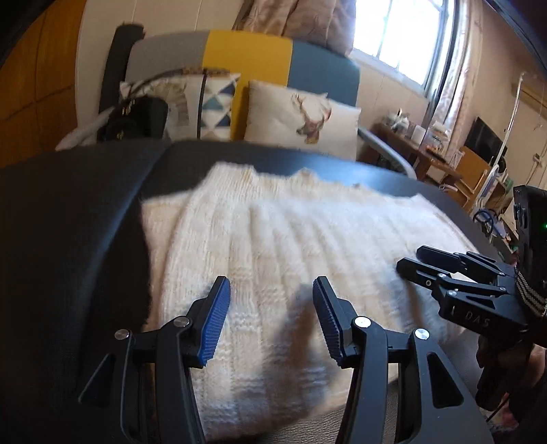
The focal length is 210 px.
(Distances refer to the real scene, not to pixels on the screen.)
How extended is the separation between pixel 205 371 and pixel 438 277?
0.173 meters

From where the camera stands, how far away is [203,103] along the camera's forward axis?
63.0cm

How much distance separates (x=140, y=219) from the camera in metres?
0.202

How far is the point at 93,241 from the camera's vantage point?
6.47 inches

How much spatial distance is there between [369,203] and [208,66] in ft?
2.735

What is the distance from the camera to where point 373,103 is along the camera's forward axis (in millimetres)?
1088

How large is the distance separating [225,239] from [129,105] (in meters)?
0.749

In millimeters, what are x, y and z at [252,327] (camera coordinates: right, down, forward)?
(-10, 56, 109)

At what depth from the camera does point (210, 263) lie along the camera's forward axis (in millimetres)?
132

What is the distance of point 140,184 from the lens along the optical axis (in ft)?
0.808

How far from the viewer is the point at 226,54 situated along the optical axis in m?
0.635

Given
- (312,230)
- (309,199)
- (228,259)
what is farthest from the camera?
(309,199)

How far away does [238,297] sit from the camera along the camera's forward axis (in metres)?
0.119

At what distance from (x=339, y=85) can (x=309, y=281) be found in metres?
1.022

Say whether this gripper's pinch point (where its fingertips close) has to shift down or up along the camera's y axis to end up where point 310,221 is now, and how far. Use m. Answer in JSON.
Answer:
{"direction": "up", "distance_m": 0.041}

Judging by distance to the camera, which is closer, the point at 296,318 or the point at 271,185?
the point at 296,318

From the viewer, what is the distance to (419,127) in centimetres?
101.6

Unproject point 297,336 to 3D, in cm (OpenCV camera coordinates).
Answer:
(1.6, 6.2, 10.9)

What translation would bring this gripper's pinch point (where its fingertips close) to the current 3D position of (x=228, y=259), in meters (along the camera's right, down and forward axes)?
(-0.027, -0.014, 0.007)

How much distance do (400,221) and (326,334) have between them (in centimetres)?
21.5

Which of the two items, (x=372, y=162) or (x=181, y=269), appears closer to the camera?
(x=181, y=269)

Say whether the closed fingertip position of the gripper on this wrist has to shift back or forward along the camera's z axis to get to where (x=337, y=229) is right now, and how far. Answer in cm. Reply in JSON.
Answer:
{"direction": "forward", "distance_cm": 5.7}

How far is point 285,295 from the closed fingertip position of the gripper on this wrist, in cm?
1.3

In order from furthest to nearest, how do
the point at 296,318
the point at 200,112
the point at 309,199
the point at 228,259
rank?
the point at 200,112 > the point at 309,199 > the point at 228,259 > the point at 296,318

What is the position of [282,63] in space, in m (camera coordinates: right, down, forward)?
(0.055, -0.716, 0.700)

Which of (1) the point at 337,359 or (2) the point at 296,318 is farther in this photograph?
(2) the point at 296,318

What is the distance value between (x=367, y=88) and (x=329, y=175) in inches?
45.71
